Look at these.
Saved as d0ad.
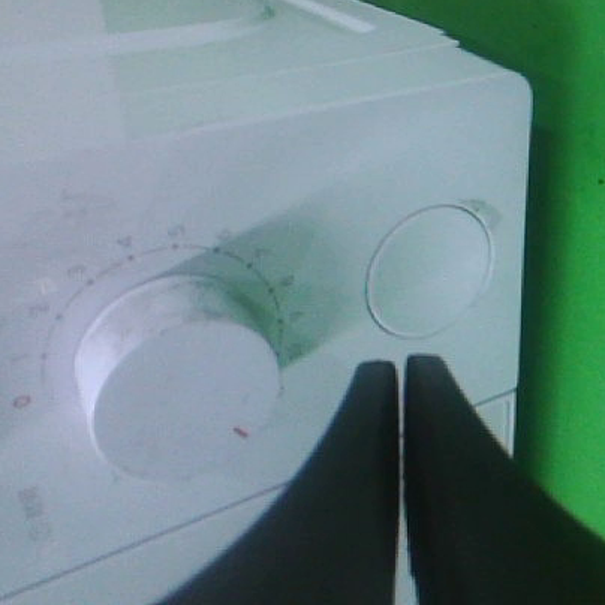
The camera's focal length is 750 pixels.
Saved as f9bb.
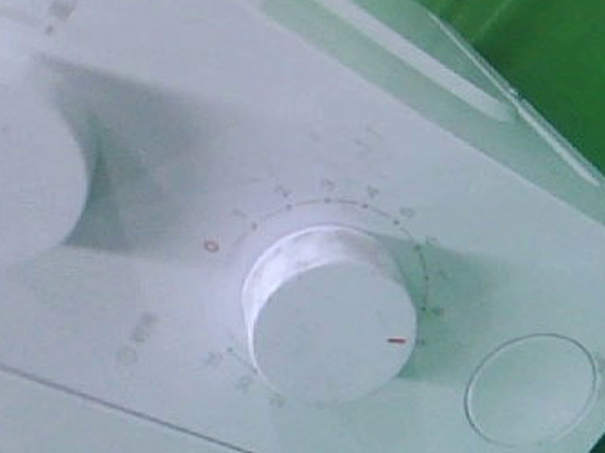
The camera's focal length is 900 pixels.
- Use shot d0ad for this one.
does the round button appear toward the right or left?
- Right.
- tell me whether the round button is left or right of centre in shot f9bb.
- Right.
